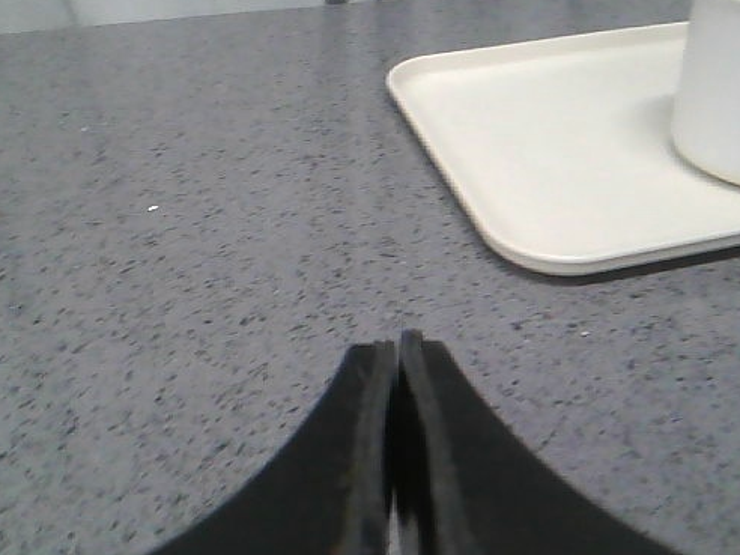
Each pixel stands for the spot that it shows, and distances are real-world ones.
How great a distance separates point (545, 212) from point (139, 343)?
17.7 cm

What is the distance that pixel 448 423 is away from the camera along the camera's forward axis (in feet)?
0.300

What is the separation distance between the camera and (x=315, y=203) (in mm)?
343

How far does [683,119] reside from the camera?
1.117 ft

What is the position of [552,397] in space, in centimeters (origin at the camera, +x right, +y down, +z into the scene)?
(6.0, 3.9, 24.4)

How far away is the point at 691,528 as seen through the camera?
205 mm

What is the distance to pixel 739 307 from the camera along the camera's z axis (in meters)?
0.273

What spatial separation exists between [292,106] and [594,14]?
0.250 meters

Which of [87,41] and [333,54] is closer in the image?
[333,54]

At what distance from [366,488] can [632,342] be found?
0.206m

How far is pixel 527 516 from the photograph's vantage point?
70 mm

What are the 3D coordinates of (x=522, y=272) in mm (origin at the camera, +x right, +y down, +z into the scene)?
(61, -2, 295)

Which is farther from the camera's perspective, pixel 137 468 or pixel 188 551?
pixel 137 468

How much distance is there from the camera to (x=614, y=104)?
1.328ft

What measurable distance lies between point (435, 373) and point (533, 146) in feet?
0.944

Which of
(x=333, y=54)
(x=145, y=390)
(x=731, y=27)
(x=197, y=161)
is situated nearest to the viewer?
(x=145, y=390)

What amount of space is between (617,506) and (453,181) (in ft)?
0.528

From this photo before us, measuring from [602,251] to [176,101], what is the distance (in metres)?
0.276

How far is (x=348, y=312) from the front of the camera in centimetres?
28.2

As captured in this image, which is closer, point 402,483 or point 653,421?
point 402,483

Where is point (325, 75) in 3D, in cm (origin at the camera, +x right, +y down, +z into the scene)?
(-2.8, -12.7, 46.0)

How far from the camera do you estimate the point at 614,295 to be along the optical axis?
0.925 feet

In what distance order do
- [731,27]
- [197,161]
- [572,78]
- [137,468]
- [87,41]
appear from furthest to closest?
1. [87,41]
2. [572,78]
3. [197,161]
4. [731,27]
5. [137,468]
